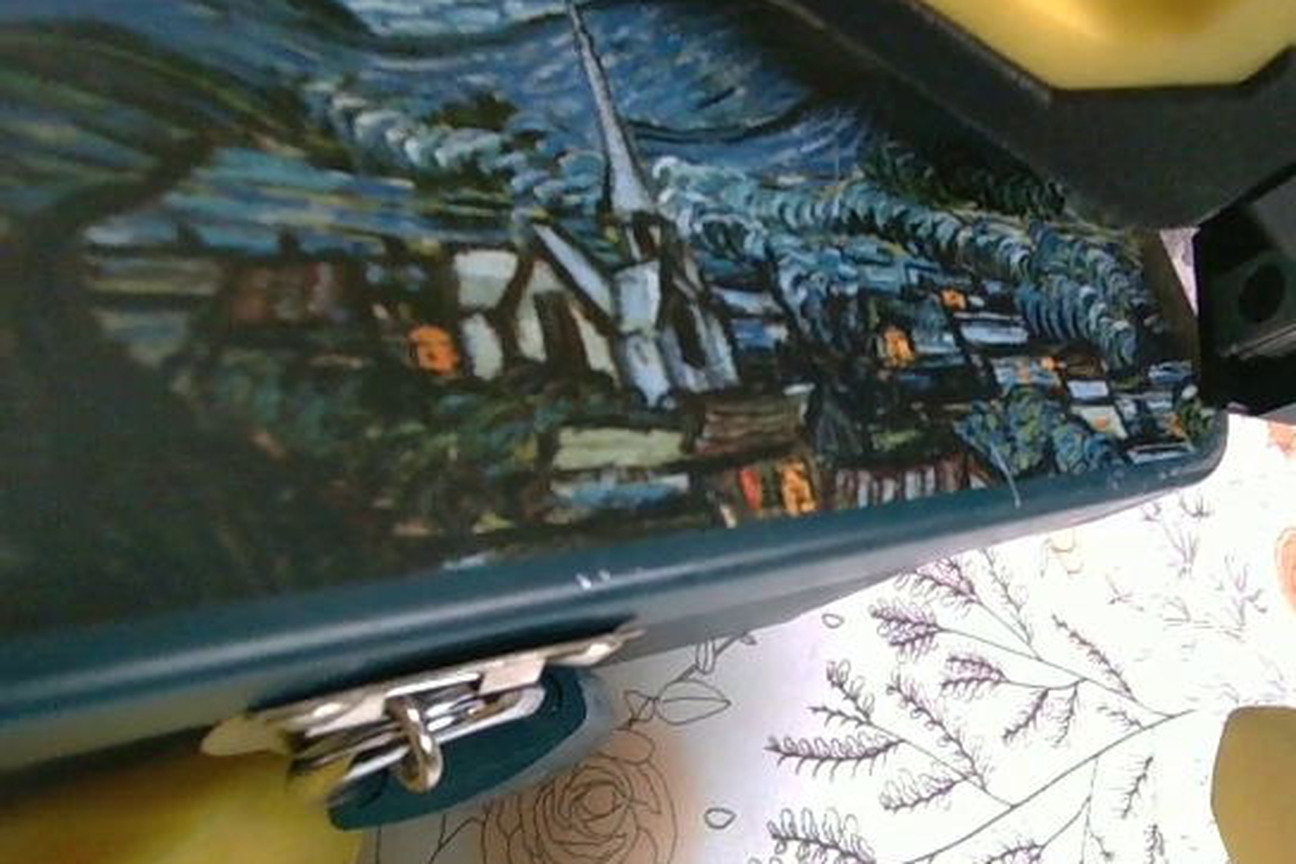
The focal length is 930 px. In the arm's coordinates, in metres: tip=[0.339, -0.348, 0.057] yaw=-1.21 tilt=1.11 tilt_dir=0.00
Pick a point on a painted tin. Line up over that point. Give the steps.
Painted tin: pixel (596, 272)
Spot straight below the gripper: (617, 804)
Offset right in the picture ≈ -0.041 m
Offset up in the picture ≈ 0.019 m
Picture right, in the arm's axes = (cos(yaw), sin(yaw)) = (cos(-1.21), sin(-1.21)) = (0.353, -0.936)
Picture up, in the arm's axes = (-sin(yaw), cos(yaw)) = (0.936, 0.353)
Move = offset right × picture right + offset up × picture up = -0.041 × (0.353, -0.936) + 0.019 × (0.936, 0.353) = (0.003, 0.045) m
New position = tip + move = (0.339, -0.348) + (0.003, 0.045) = (0.342, -0.303) m
Length of the move = √(0.003² + 0.045²) = 0.045 m
Lined up already (within 0.02 m)? 0.045 ≥ 0.02, so no
